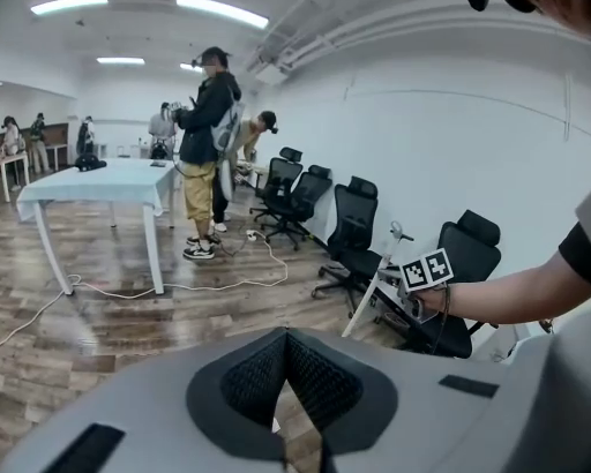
Q1. Pixel (270, 219) is how far from pixel (323, 174)?
[1] 1.1 metres
[2] 4.8 metres
[3] 2.3 metres
A1. [1] 1.1 metres

Q2. What's the as-the-crow-flies distance from pixel (192, 90) to pixel (323, 144)?
[1] 19.5 metres
[2] 9.3 metres
[3] 2.1 metres
[4] 4.4 metres
A2. [4] 4.4 metres

Q3. Pixel (314, 256) further away than pixel (270, 219)?
[1] No
[2] Yes
A3. [1] No

Q4. Seen from the camera, which is farther off, pixel (323, 144) or pixel (192, 90)?
[1] pixel (323, 144)
[2] pixel (192, 90)
A4. [2] pixel (192, 90)

Q5. Work out how far pixel (326, 125) is from the camera's viewpoint.
[1] 2.4 metres
[2] 3.9 metres
A5. [1] 2.4 metres

Q6. Depth to pixel (323, 174), please.
[1] 1.2 metres
[2] 0.6 metres
[3] 2.4 metres
A6. [3] 2.4 metres

Q7. How far is pixel (399, 277) from me, looking through this camera?
[1] 0.4 metres
[2] 1.7 metres
[3] 3.5 metres
[4] 0.8 metres
A7. [1] 0.4 metres

